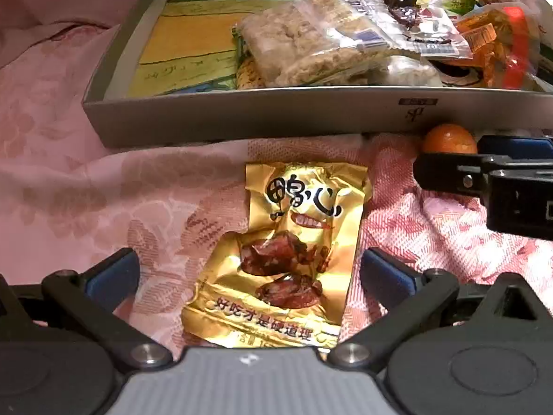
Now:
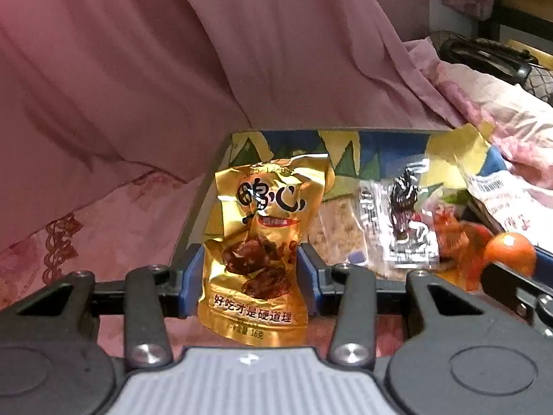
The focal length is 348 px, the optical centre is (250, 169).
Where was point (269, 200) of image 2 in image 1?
moved
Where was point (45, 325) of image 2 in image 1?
on the gripper
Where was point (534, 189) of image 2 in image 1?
hidden
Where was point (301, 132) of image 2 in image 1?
out of view
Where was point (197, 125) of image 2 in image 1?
out of view
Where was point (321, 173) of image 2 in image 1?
moved
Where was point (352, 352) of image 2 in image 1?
on the gripper
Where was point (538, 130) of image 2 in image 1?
out of view
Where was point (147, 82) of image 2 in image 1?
out of view
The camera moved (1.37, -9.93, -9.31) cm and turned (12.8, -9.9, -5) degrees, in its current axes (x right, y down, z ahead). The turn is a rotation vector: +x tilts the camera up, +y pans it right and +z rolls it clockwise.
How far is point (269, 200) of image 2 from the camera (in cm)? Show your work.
In image 1: it moved, so can't triangulate
Depth ≈ 17.3 cm
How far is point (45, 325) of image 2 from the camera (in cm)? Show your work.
In image 1: it moves with the camera, so can't triangulate
Depth ≈ 6.2 cm
